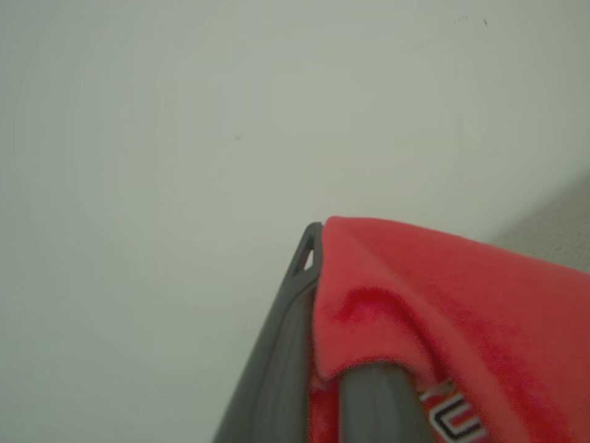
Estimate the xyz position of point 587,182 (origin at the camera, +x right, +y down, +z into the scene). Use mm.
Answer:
(312, -41, 295)

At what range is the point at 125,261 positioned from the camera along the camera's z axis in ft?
1.194

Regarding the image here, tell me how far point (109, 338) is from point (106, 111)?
0.904 feet

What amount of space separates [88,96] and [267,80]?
0.176 m

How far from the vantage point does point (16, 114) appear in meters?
0.291

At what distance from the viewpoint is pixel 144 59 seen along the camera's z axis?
0.973 feet

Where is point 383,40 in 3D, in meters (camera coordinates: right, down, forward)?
(0.101, -0.205, 0.332)

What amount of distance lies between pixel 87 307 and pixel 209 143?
9.85 inches

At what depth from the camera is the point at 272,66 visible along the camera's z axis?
1.054 feet

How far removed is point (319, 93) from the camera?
34.0cm

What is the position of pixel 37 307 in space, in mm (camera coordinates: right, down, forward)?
(-303, 101, 362)

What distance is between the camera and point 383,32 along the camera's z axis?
1.080 feet

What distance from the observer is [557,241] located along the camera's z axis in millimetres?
254

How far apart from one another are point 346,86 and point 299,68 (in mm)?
57

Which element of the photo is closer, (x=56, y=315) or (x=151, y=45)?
(x=151, y=45)

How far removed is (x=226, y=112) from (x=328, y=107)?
11.5 centimetres

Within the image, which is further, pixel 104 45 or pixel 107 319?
pixel 107 319

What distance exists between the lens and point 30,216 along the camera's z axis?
0.326 m

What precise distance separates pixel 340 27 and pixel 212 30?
0.442ft

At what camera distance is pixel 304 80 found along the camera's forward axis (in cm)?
33.2
